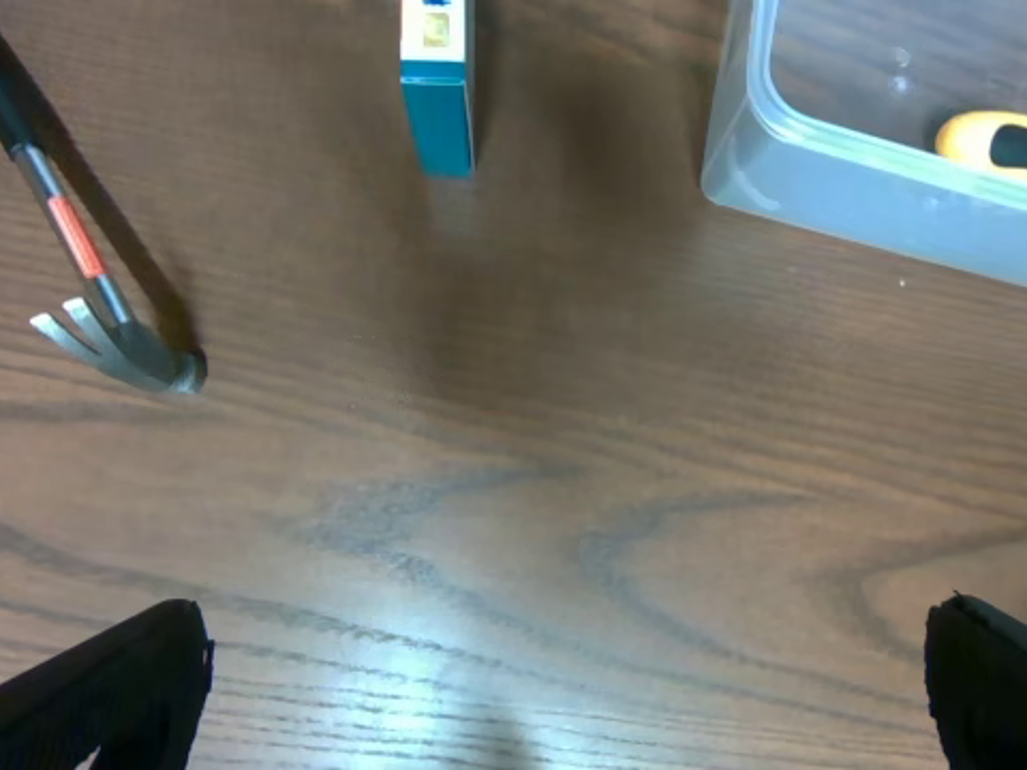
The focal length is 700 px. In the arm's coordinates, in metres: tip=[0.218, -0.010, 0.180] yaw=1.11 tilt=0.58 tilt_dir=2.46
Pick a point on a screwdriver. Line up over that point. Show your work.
Screwdriver: pixel (1015, 146)
Going straight down, the gripper lands at: (516, 519)
Error right in the picture: about 0.205 m
Error up in the picture: about 0.158 m
Picture right, in the arm's axes = (cos(yaw), sin(yaw)) = (cos(1.11), sin(1.11)) = (0.445, 0.896)
Picture up, in the arm's axes = (-sin(yaw), cos(yaw)) = (-0.896, 0.445)
Move = error right * picture right + error up * picture up = 0.205 * (0.445, 0.896) + 0.158 * (-0.896, 0.445) = (-0.050, 0.254) m
Goal = tip + move = (0.218, -0.010) + (-0.050, 0.254) = (0.168, 0.244) m
Distance to move = sqrt((-0.050)^2 + 0.254^2) = 0.259 m
Already lined up (within 0.02 m)? 0.259 >= 0.02, so no
